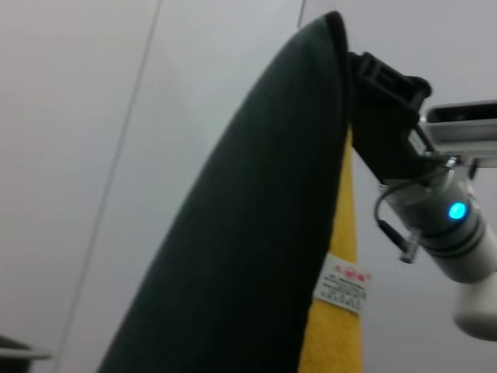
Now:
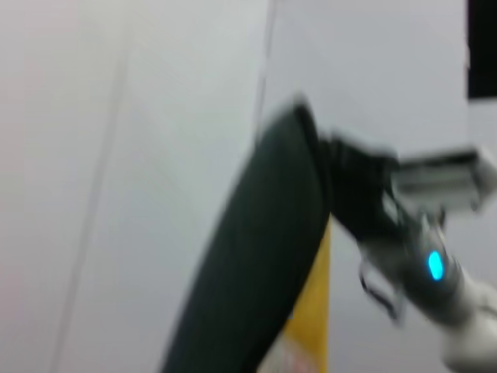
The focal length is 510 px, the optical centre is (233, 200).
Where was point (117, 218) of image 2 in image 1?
[141, 180]
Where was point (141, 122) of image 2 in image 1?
[170, 84]
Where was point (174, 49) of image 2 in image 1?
[207, 12]
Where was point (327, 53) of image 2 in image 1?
[364, 25]
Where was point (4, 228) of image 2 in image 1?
[31, 179]
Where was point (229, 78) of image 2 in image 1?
[261, 46]
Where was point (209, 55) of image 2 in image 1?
[242, 21]
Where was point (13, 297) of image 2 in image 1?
[37, 249]
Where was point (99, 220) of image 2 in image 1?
[124, 180]
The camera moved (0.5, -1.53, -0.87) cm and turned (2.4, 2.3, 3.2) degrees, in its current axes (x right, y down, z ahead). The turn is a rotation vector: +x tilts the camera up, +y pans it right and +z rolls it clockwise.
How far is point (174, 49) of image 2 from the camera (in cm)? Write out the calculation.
Same point in image 1: (207, 12)
Lens distortion: small
Without the rotation = (207, 12) rotated by (-2.4, -2.3, -3.2) degrees = (177, 38)
Shift in y = 38 - 49 = -11 px
Pixels from centre = 38 - 200 = -162 px
Depth = (focal length * move down - pixels from centre * move ahead) / shift = (510 * (-1.53) - (-162) * (-0.87)) / (-11) = (-780.3 - 140.94) / (-11) = -921.24 / (-11) = 83.7 cm
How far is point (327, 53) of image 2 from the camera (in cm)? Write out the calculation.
Same point in image 1: (364, 25)
Lens distortion: small
Without the rotation = (364, 25) rotated by (-2.4, -2.3, -3.2) degrees = (332, 44)
Shift in y = 44 - 53 = -9 px, too small to triangulate
Depth: about 114.1 cm
